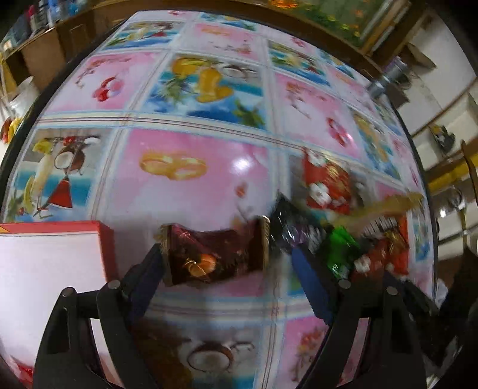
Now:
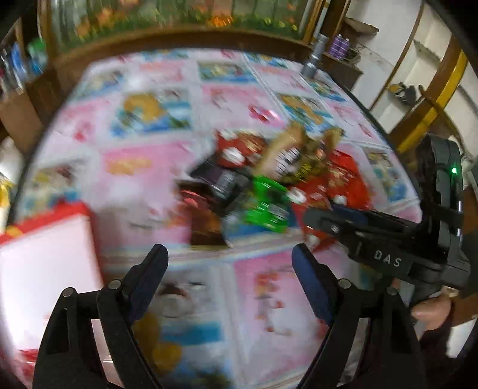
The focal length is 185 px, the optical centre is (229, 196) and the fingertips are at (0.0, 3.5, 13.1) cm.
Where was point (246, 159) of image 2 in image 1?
[331, 201]
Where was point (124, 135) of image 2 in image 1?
[168, 110]
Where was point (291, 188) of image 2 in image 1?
[362, 254]
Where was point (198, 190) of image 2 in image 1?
[274, 232]
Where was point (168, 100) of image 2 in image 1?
[233, 78]
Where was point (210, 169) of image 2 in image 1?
[299, 213]
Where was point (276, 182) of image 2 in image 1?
[354, 241]
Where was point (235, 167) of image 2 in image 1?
[320, 210]
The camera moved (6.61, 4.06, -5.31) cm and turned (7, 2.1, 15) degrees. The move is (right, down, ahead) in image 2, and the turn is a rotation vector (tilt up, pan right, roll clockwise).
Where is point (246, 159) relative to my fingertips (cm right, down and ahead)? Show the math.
Match in image 1: (331, 201)
Lens distortion: too large to triangulate
Estimated depth ≈ 20.0 cm
Right of the camera = (x − centre x) × depth ÷ focal length = (246 − 229) × 20.0 ÷ 185 = 1.8 cm
Down from the camera = (y − centre y) × depth ÷ focal length = (159 − 196) × 20.0 ÷ 185 = -4.0 cm
From the fingertips = (right, down, depth) − fingertips = (1.8, -4.0, 20.0) − (0.0, 3.5, 13.1) = (1.8, -7.5, 6.9) cm
Would the fingertips close on that exact spot? no
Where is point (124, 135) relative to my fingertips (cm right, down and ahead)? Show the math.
Match in image 1: (168, 110)
Lens distortion: too large to triangulate
Estimated depth ≈ 22.0 cm
Right of the camera ≈ -14.9 cm
Down from the camera ≈ -8.6 cm
From the fingertips = (right, down, depth) − fingertips = (-14.9, -8.6, 22.0) − (0.0, 3.5, 13.1) = (-14.9, -12.1, 8.9) cm
Would the fingertips close on that exact spot? no
